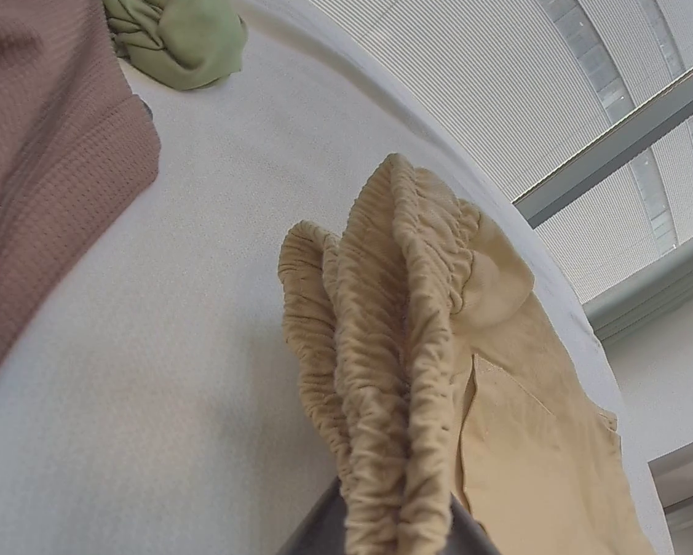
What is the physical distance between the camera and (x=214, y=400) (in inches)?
3.20

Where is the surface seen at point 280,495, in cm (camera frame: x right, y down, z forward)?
(-2.0, 5.9, 7.6)

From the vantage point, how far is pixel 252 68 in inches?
8.49

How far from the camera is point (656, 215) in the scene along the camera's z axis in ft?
3.653

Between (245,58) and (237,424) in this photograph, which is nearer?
(237,424)

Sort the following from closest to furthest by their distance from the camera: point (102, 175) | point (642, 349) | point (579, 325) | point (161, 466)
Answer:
point (161, 466), point (102, 175), point (579, 325), point (642, 349)

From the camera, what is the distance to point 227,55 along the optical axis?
0.507 feet

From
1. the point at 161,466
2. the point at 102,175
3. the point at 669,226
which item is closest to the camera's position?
the point at 161,466

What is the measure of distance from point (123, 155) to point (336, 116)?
0.210 meters

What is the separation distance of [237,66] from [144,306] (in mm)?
155

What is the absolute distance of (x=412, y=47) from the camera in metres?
0.942

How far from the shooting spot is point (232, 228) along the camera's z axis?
121 mm

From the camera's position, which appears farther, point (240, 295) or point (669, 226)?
point (669, 226)

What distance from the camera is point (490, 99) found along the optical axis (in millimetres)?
1031

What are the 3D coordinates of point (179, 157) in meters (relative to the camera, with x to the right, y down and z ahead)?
(-0.070, -0.050, 0.123)

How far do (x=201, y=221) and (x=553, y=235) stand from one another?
1545 mm

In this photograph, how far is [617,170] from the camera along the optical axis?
1.011 m

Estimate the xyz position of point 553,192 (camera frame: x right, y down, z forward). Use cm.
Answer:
(86.5, -37.9, 117.0)

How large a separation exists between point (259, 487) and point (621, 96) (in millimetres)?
1628

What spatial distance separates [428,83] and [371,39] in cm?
25.2

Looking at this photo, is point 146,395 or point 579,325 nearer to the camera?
point 146,395

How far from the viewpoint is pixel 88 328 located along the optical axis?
0.228ft

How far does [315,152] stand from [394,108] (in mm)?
305
